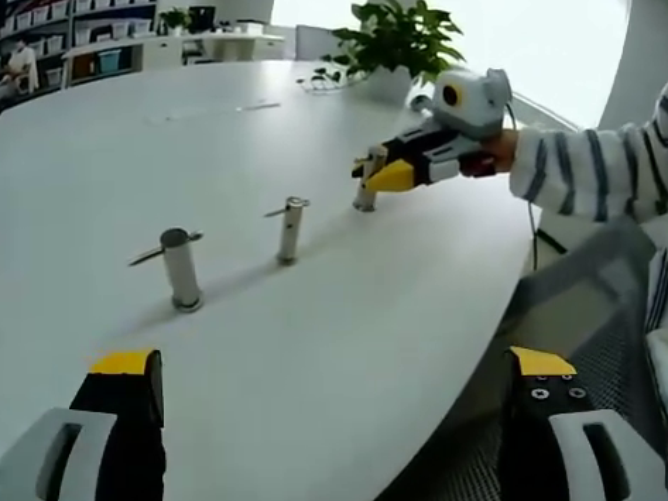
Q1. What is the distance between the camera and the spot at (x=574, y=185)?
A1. ~26.0 centimeters

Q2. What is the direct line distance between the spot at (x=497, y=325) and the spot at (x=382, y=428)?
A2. ~15.9 centimeters

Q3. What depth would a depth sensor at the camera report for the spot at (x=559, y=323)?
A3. ~24.5 centimeters

